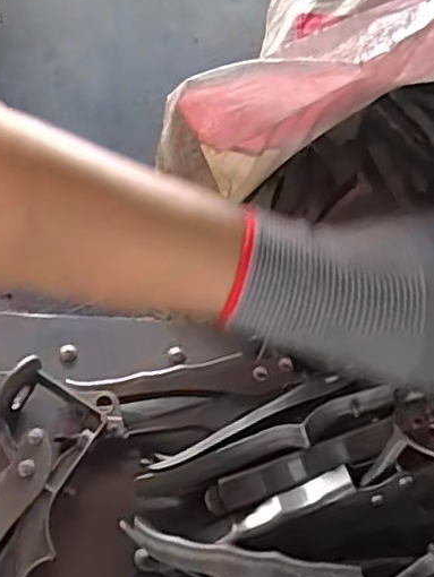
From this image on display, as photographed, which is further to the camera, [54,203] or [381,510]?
[381,510]

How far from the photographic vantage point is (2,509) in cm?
33.2

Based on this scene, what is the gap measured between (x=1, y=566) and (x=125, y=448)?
0.085 metres

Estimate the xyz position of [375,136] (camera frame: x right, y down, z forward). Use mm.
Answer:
(145, -140, 593)

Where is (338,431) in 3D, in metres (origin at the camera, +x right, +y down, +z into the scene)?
(0.064, 0.075, 0.365)

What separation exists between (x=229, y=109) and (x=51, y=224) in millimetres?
123

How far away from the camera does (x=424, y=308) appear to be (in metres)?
0.253

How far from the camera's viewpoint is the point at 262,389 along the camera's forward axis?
0.403 meters

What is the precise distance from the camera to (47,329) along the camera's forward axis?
16.75 inches

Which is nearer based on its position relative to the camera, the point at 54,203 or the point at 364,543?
the point at 54,203

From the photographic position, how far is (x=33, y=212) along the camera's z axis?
0.248m

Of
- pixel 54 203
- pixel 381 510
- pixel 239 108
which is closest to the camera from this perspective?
pixel 54 203

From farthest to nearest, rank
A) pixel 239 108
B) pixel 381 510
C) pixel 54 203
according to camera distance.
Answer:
pixel 381 510, pixel 239 108, pixel 54 203

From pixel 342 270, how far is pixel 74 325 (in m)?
0.231

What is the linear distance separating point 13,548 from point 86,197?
0.189m

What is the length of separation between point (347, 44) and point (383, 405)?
0.192m

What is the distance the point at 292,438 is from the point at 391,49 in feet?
0.667

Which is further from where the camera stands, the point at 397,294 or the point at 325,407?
the point at 325,407

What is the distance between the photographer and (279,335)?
0.844 feet

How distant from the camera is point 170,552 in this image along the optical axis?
0.327 meters

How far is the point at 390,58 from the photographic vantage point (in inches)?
11.21

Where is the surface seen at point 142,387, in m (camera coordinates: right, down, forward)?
(-0.045, 0.058, 0.397)

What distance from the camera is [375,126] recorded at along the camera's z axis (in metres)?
0.590
